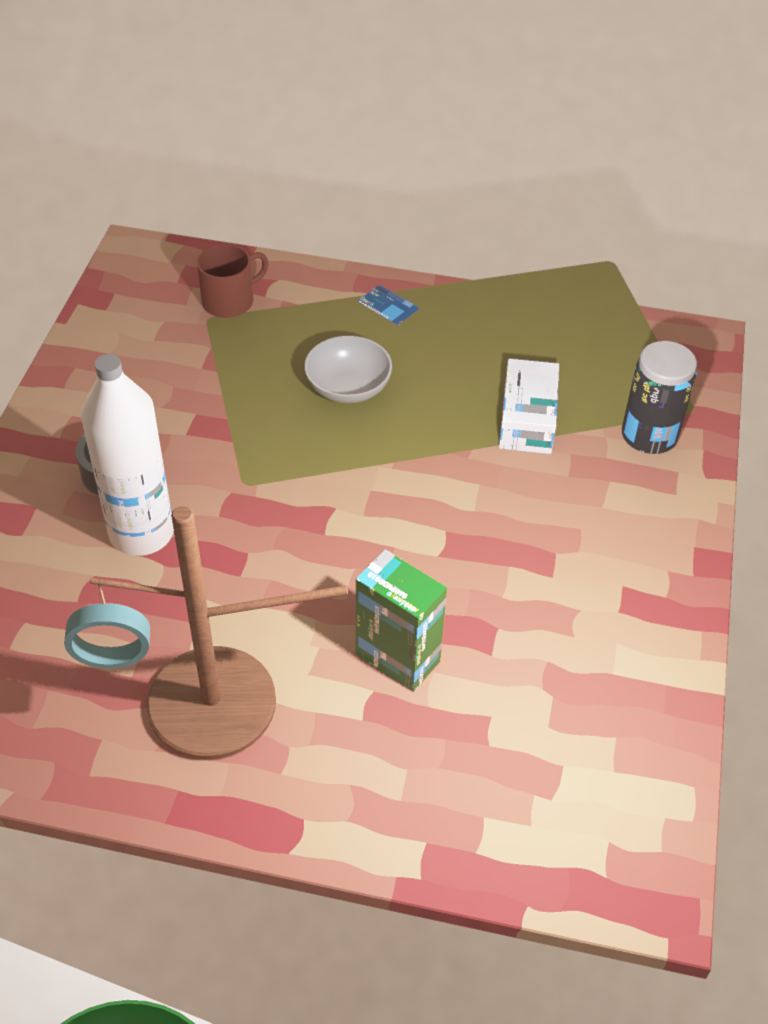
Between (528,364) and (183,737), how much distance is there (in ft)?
2.47

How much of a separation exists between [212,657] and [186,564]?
0.18 m

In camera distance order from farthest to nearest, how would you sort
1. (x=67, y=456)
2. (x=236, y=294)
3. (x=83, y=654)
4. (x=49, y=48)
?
(x=49, y=48)
(x=236, y=294)
(x=67, y=456)
(x=83, y=654)

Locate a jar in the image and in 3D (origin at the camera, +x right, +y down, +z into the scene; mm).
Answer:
(659,397), at (378, -157, 1768)

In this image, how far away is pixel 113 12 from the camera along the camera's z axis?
4.34 meters

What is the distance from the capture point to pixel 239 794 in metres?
1.50

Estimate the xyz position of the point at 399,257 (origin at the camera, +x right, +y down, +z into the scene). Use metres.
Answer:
(0.043, -0.698, 3.534)

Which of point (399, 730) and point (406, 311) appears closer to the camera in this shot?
point (399, 730)

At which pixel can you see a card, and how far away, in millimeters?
[388, 304], 2060 millimeters

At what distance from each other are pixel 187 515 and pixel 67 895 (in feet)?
4.30

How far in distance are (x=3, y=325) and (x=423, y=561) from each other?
1983mm

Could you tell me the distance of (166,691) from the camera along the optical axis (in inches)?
61.94

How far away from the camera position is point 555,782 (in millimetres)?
1519

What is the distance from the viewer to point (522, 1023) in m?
2.21

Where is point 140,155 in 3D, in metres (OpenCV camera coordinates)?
(-0.721, -1.056, 3.817)

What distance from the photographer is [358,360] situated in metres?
1.96

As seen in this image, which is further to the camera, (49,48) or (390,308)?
(49,48)

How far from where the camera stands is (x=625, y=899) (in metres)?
1.43

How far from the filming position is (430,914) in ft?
4.68
